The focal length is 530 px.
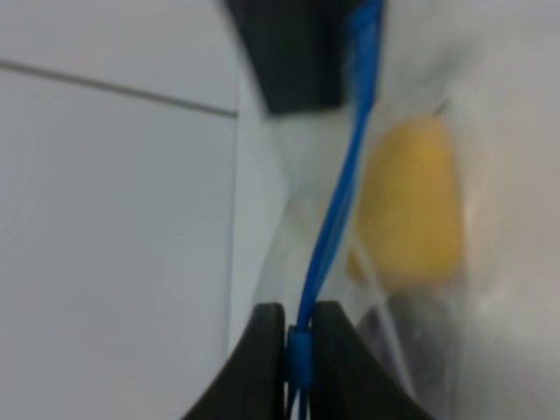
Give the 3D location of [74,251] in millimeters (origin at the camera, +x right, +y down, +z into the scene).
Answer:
(-192, 35, 489)

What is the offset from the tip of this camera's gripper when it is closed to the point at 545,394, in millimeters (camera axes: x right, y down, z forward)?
(123, 58, 137)

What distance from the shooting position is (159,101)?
1.924 ft

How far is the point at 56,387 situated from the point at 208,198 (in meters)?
0.233

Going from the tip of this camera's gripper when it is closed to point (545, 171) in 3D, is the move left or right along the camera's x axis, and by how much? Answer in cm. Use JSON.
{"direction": "right", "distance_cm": 13.5}

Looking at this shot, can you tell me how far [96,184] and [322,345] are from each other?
0.463 meters

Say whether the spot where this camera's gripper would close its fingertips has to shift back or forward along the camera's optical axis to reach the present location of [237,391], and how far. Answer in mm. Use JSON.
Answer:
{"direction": "back", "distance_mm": 38}

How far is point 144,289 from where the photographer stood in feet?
1.680

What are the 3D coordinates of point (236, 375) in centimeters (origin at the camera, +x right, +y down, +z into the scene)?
(-0.8, 2.7, 9.0)

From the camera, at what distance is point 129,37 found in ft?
1.936

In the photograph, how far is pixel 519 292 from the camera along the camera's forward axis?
0.281m

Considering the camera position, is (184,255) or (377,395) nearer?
(377,395)

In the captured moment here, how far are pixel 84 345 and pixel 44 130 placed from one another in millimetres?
205

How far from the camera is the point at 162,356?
1.645 ft

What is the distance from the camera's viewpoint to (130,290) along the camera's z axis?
0.505 metres

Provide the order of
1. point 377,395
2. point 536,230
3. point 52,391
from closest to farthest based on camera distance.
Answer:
point 377,395 → point 536,230 → point 52,391

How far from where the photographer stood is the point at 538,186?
0.286 meters

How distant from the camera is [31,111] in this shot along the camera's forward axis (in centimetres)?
50.9

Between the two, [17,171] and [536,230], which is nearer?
[536,230]

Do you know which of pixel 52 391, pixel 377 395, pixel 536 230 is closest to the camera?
pixel 377 395

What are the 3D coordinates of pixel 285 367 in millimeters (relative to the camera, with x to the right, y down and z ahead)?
(0, 33, 112)

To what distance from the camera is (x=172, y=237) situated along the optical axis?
1.776 feet

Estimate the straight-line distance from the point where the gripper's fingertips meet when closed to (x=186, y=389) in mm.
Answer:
418

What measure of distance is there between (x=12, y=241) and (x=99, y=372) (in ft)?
0.447

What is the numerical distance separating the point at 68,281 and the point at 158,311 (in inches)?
3.39

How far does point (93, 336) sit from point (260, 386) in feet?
1.418
